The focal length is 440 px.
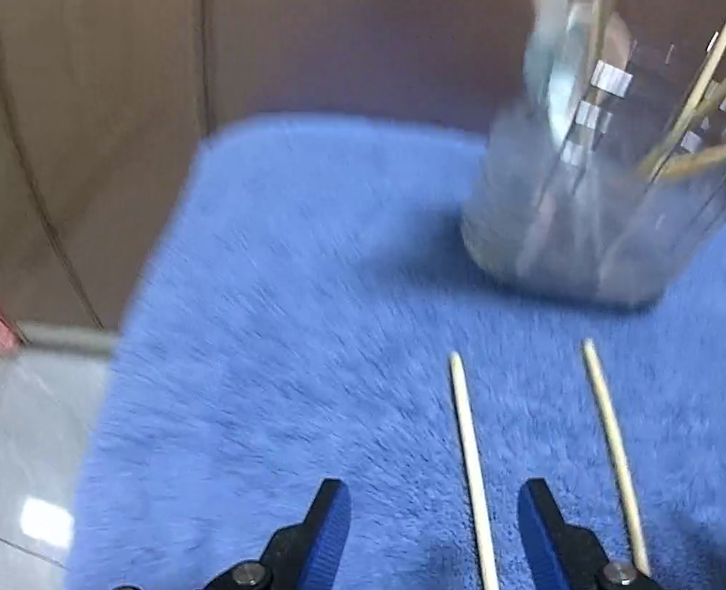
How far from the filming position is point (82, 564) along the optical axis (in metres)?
0.13

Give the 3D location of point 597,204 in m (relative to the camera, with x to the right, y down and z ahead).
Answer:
(0.106, -0.047, 0.183)

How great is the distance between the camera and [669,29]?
23.9 cm

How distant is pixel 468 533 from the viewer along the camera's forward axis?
0.15 meters

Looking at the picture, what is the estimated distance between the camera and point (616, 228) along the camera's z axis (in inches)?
7.51

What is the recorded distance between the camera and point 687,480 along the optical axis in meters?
0.17

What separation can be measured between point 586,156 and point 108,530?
25.7 cm

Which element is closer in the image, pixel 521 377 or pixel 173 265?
pixel 521 377

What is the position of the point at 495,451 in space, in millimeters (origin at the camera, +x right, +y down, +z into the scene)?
(57, 68, 178)

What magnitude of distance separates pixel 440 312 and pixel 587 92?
5.16 inches

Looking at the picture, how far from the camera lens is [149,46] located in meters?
0.31

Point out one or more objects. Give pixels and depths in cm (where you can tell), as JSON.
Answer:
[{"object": "clear holder", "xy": [592, 214]}, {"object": "blue towel", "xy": [313, 336], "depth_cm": 21.2}, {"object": "grey floor", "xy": [4, 465]}]

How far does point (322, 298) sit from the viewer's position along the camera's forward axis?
227mm

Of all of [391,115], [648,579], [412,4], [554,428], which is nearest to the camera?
[648,579]

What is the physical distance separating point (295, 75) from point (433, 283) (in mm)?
222

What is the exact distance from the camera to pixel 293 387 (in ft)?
0.64

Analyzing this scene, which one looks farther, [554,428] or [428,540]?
[554,428]

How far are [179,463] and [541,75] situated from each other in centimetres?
22.0
